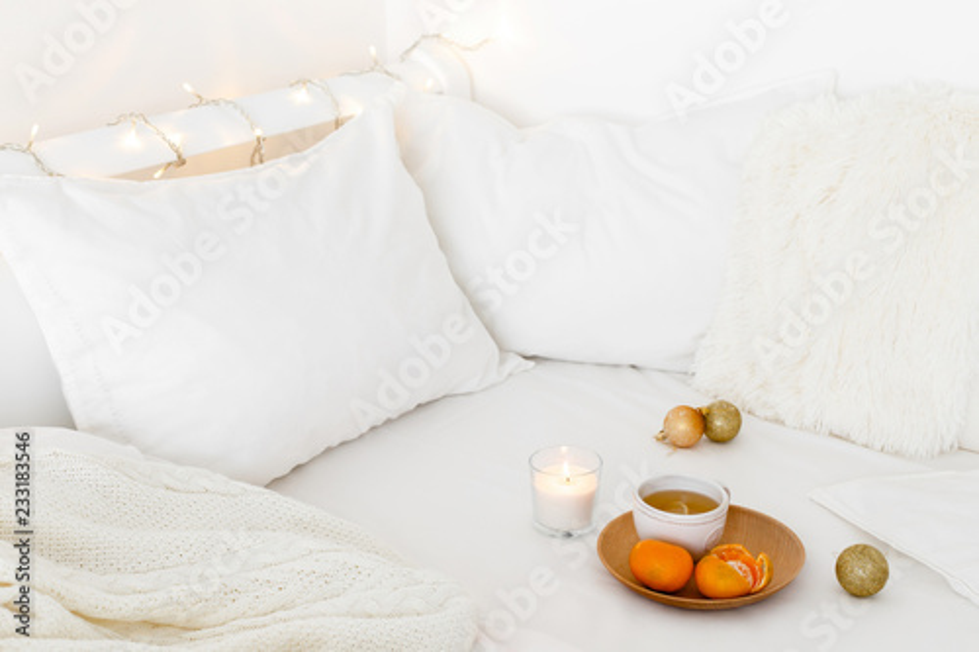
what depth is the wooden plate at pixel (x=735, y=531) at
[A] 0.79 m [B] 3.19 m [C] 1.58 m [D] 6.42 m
[C] 1.58 m
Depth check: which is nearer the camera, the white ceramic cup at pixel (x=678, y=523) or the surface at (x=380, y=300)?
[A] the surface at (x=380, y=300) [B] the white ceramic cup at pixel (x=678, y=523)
[B] the white ceramic cup at pixel (x=678, y=523)
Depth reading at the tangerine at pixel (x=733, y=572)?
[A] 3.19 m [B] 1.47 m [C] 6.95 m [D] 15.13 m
[B] 1.47 m
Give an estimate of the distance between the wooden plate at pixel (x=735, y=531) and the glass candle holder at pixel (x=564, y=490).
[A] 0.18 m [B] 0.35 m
[A] 0.18 m
